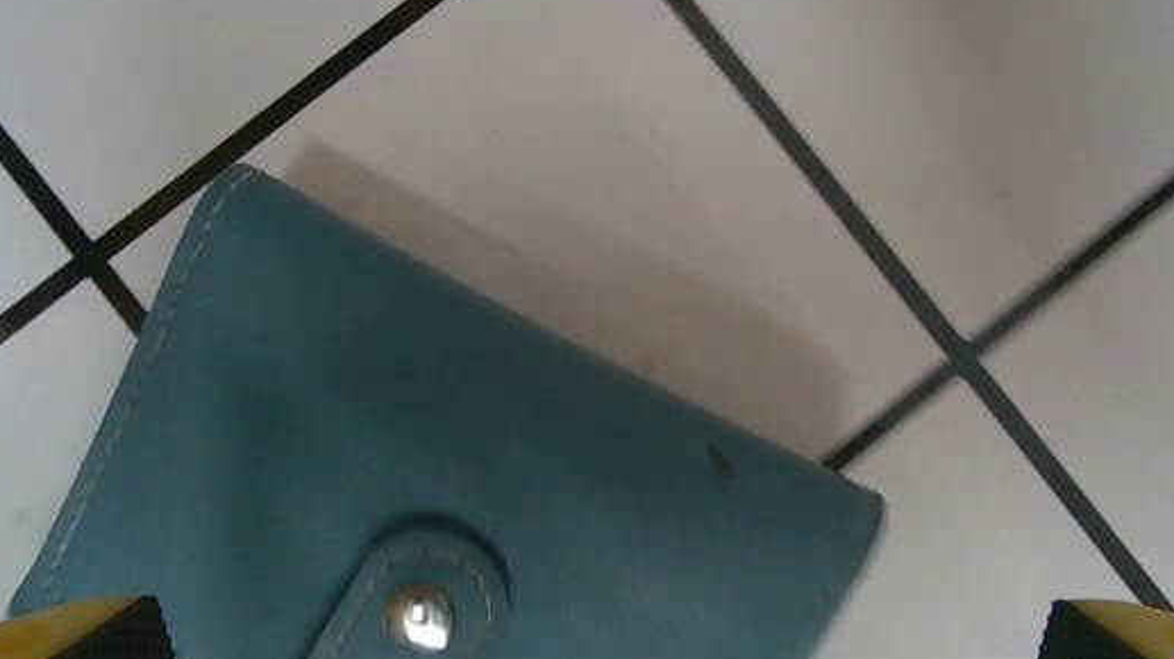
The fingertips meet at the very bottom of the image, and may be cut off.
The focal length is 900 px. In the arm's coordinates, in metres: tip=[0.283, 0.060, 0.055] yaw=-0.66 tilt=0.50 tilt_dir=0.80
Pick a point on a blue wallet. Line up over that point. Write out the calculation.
Blue wallet: pixel (496, 601)
Going straight down, the gripper lands at: (589, 574)
Gap right in the picture: about -0.013 m
Gap up in the picture: about -0.003 m
Picture right, in the arm's axes = (cos(yaw), sin(yaw)) = (cos(-0.66), sin(-0.66)) = (0.790, -0.613)
Picture up, in the arm's axes = (-sin(yaw), cos(yaw)) = (0.613, 0.790)
Move = gap right * picture right + gap up * picture up = -0.013 * (0.790, -0.613) + (-0.003) * (0.613, 0.790) = (-0.012, 0.006) m
New position = tip + move = (0.283, 0.060) + (-0.012, 0.006) = (0.271, 0.066) m
Length of the move = sqrt((-0.012)^2 + 0.006^2) = 0.013 m
Lined up before moving (within 0.02 m)? 0.013 < 0.02, so yes
